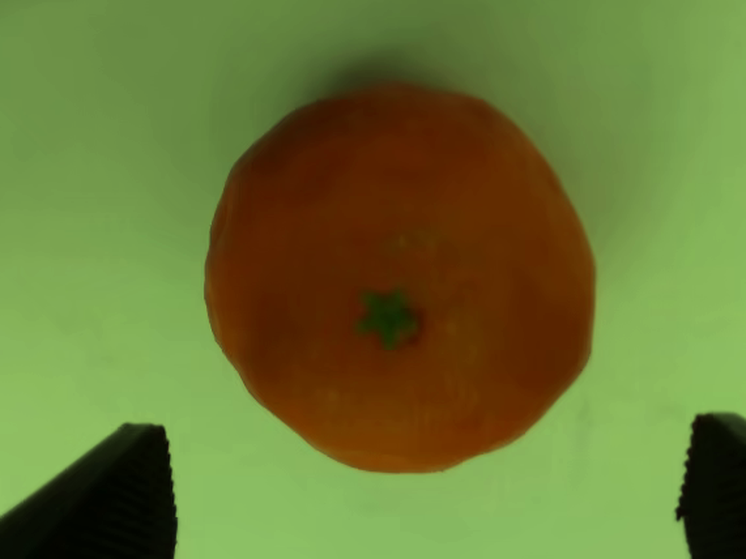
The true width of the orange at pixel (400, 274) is 2.7 inches.
